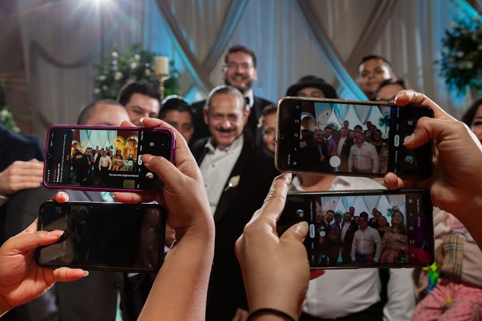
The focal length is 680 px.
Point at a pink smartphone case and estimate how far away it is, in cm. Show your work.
Pixel: (103, 128)
Edge pixels: (44, 163), (174, 145)
Apparent size = sqrt((174 - 44)^2 + (163 - 145)^2) = 131 px
Physical size: about 14.0 cm
Distance = focal length * physical size / apparent size = 680 * 14.0 / 131 = 72.7 cm
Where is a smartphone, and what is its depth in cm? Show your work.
Pixel: (350, 138)
Edge pixels: (277, 132), (431, 145)
Apparent size = sqrt((431 - 277)^2 + (145 - 132)^2) = 155 px
Physical size: about 16.7 cm
Distance = focal length * physical size / apparent size = 680 * 16.7 / 155 = 73.3 cm
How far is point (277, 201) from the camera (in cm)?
68.4
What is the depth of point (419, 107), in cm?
72.6
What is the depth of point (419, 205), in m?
0.728
